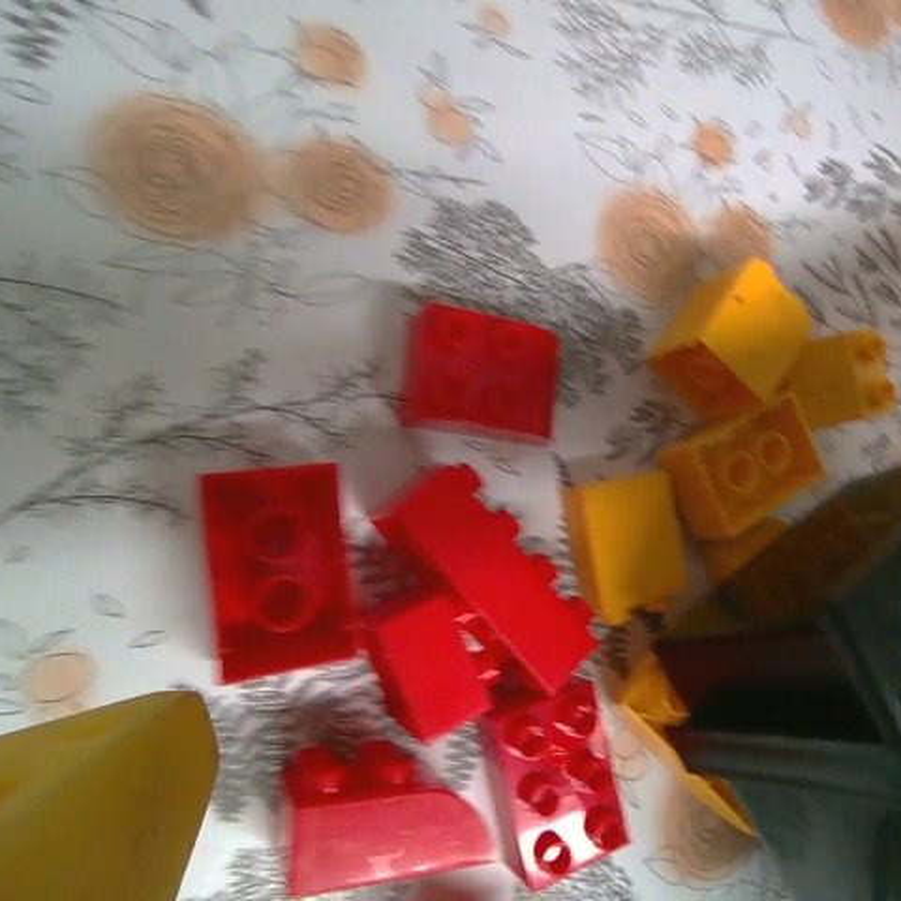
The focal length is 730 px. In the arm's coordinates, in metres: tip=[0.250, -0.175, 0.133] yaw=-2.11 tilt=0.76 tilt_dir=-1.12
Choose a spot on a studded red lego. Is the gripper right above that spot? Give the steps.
Studded red lego: at (282, 592)
Going straight down, the gripper lands at: (399, 653)
Error right in the image ≈ -0.026 m
Error up in the image ≈ 0.015 m
Image right, in the arm's axes = (cos(yaw), sin(yaw)) = (cos(-2.11), sin(-2.11)) = (-0.513, -0.858)
Image up, in the arm's axes = (-sin(yaw), cos(yaw)) = (0.858, -0.513)
Move = error right × image right + error up × image up = -0.026 × (-0.513, -0.858) + 0.015 × (0.858, -0.513) = (0.026, 0.015) m
New position = tip + move = (0.250, -0.175) + (0.026, 0.015) = (0.276, -0.160) m
Distance to move = √(0.026² + 0.015²) = 0.030 m
Lined up (within 0.02 m)? 0.030 ≥ 0.02, so no
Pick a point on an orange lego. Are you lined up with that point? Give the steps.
Orange lego: at (740, 329)
Going straight down, the gripper lands at: (399, 653)
Error right in the image ≈ 0.106 m
Error up in the image ≈ 0.092 m
Image right, in the arm's axes = (cos(yaw), sin(yaw)) = (cos(-2.11), sin(-2.11)) = (-0.513, -0.858)
Image up, in the arm's axes = (-sin(yaw), cos(yaw)) = (0.858, -0.513)
Move = error right × image right + error up × image up = 0.106 × (-0.513, -0.858) + 0.092 × (0.858, -0.513) = (0.025, -0.138) m
New position = tip + move = (0.250, -0.175) + (0.025, -0.138) = (0.275, -0.313) m
Distance to move = √(0.025² + (-0.138)²) = 0.140 m
Lined up (within 0.02 m)? 0.140 ≥ 0.02, so no
